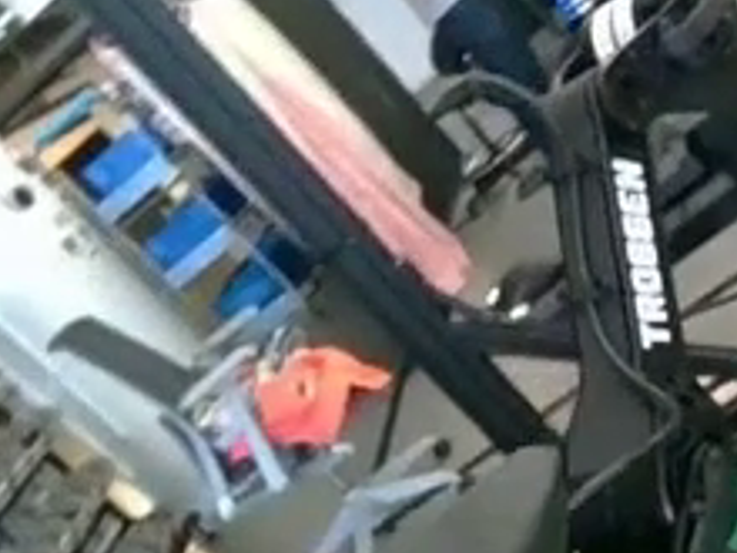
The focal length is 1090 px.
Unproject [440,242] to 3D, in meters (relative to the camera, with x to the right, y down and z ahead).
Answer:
(0.371, -0.159, 5.372)

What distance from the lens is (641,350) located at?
18.73 inches

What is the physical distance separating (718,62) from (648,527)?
0.245 meters

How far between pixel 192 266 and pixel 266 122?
16.128 ft

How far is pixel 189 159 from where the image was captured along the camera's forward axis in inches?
222.91

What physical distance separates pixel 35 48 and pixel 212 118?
535.5cm

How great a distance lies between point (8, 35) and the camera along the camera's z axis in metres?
5.815

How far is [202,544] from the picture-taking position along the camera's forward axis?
469.1cm

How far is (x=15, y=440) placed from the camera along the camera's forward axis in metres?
4.598

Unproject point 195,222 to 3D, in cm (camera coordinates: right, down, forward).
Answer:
(-79.3, -25.3, 562.6)

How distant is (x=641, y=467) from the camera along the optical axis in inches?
17.61

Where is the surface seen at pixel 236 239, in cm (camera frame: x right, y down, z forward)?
(-60.4, -17.3, 560.7)

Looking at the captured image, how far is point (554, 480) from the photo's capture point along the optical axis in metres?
0.097

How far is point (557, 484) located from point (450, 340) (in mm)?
706

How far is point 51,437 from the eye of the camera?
4.721m

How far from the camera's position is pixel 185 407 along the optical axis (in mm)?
3184
